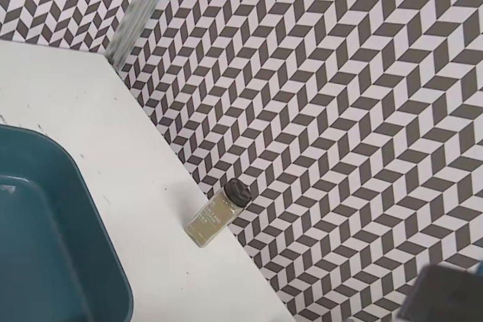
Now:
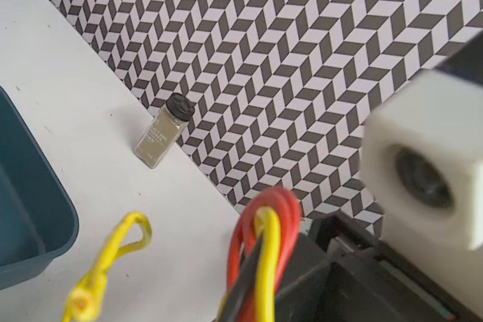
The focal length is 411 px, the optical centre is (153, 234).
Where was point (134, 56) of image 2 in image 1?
[191, 133]
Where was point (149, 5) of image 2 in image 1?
[212, 89]
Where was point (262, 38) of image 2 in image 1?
[322, 134]
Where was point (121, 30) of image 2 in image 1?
[182, 108]
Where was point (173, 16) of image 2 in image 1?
[234, 102]
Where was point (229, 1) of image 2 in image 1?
[292, 96]
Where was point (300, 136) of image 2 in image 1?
[354, 234]
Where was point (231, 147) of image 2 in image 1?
[279, 233]
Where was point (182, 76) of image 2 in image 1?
[236, 158]
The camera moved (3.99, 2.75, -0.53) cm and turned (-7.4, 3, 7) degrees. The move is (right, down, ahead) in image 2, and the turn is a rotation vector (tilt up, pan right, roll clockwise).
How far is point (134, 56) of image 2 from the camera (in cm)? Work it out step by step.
Same point in image 1: (191, 133)
Lens distortion: small, but non-square pixels can throw off triangulation
Depth ~ 78.5 cm
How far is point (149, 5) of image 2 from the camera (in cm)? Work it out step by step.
Same point in image 1: (212, 89)
Lens distortion: small, but non-square pixels can throw off triangulation
Depth ~ 73.7 cm
